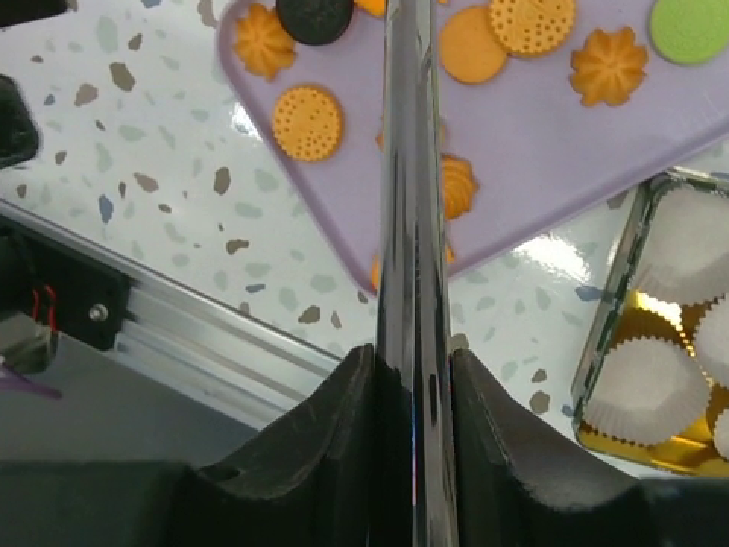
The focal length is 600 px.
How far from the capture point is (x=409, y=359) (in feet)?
0.422

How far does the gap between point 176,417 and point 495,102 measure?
353 mm

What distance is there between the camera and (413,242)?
0.450ft

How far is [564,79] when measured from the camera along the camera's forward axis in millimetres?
343

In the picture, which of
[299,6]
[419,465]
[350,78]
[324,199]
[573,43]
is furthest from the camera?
[324,199]

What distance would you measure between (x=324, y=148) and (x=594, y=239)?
0.181 metres

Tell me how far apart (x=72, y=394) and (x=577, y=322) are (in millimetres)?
424

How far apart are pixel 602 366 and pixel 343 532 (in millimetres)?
288

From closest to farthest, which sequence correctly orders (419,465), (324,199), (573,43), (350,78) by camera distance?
(419,465), (573,43), (350,78), (324,199)

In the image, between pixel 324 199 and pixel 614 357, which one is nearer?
pixel 614 357

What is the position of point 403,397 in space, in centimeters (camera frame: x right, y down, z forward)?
(0.8, 2.6, 12.6)

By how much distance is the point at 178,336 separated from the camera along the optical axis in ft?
1.579

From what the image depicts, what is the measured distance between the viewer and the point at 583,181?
356 millimetres

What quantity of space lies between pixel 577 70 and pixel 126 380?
0.415 metres

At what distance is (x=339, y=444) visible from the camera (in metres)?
0.088

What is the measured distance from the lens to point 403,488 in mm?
120

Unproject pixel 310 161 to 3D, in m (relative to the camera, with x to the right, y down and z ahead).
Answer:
(-0.035, -0.073, 0.400)

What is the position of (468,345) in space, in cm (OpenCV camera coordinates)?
(7.3, 5.1, 41.4)

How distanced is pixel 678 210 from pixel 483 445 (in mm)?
302

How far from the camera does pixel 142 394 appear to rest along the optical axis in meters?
0.507

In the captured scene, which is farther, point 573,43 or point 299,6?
point 299,6

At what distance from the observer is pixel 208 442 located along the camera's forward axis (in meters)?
0.502

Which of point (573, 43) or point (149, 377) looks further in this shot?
point (149, 377)
